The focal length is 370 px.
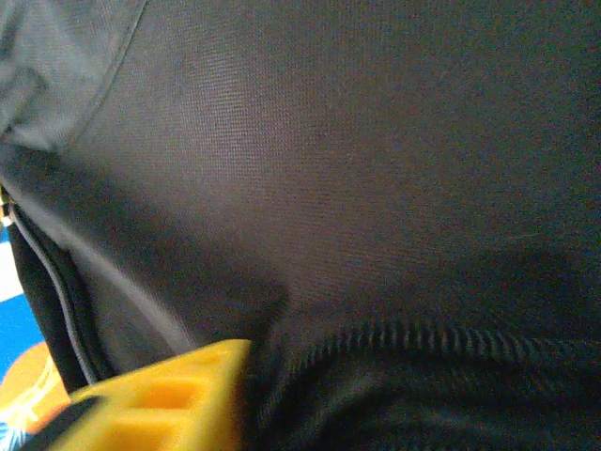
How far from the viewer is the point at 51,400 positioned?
66.1 centimetres

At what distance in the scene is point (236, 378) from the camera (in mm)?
71

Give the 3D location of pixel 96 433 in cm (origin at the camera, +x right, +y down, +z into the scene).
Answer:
(-3.0, 3.1, 5.4)

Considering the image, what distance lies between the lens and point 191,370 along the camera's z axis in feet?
0.24

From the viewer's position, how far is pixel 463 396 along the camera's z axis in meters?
0.07

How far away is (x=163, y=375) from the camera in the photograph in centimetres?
7.1

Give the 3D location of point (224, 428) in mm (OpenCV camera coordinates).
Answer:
(-12, 33, 59)

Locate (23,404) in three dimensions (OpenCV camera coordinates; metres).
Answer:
(-0.483, 0.314, 0.643)

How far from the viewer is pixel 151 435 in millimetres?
59

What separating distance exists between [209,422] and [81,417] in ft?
0.07

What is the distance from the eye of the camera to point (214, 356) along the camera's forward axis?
0.263 feet

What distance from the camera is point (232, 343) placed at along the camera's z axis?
3.41 inches

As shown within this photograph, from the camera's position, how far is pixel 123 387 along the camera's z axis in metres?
0.07
